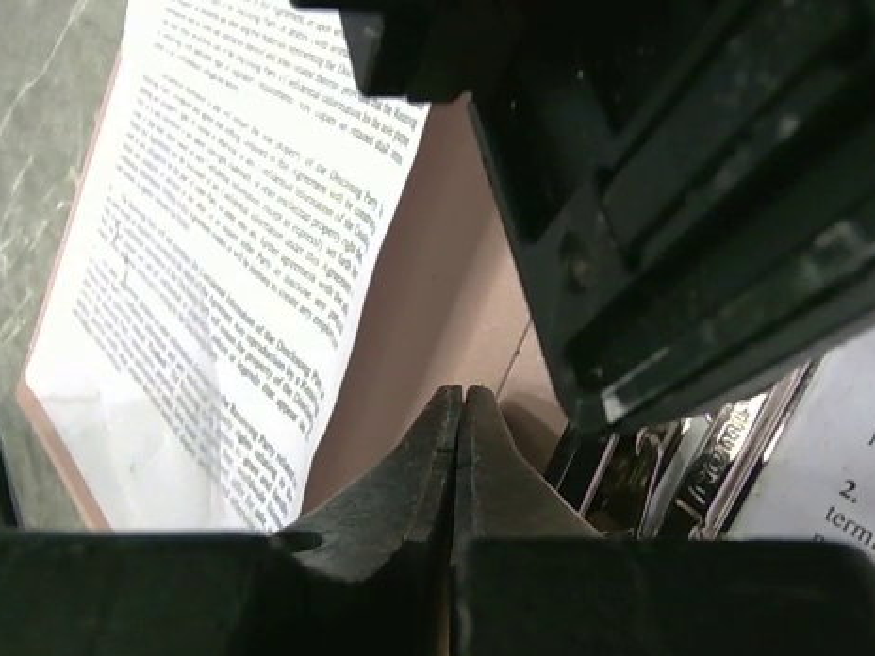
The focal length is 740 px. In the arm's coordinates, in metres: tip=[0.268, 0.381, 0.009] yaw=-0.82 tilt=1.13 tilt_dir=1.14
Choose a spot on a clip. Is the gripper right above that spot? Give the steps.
Clip: at (704, 468)
Spot straight below the gripper: (483, 404)
Offset right in the image ≈ 0.048 m
Offset up in the image ≈ -0.010 m
Image right, in the arm's axes = (cos(yaw), sin(yaw)) = (cos(-0.82), sin(-0.82)) = (0.682, -0.731)
Image up, in the arm's axes = (-sin(yaw), cos(yaw)) = (0.731, 0.682)
Move = offset right * image right + offset up * image up = 0.048 * (0.682, -0.731) + (-0.010) * (0.731, 0.682) = (0.025, -0.042) m
New position = tip + move = (0.268, 0.381) + (0.025, -0.042) = (0.293, 0.339) m
Distance to move = sqrt(0.025^2 + (-0.042)^2) = 0.049 m
Lined up (within 0.02 m)? 0.049 >= 0.02, so no
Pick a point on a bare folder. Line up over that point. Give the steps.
Bare folder: at (442, 281)
Spot straight below the gripper: (483, 404)
Offset right in the image ≈ -0.012 m
Offset up in the image ≈ 0.026 m
Image right, in the arm's axes = (cos(yaw), sin(yaw)) = (cos(-0.82), sin(-0.82)) = (0.682, -0.731)
Image up, in the arm's axes = (-sin(yaw), cos(yaw)) = (0.731, 0.682)
Move = offset right * image right + offset up * image up = -0.012 * (0.682, -0.731) + 0.026 * (0.731, 0.682) = (0.011, 0.027) m
New position = tip + move = (0.268, 0.381) + (0.011, 0.027) = (0.279, 0.408) m
Distance to move = sqrt(0.011^2 + 0.027^2) = 0.029 m
Lined up already (within 0.02 m)? 0.029 >= 0.02, so no
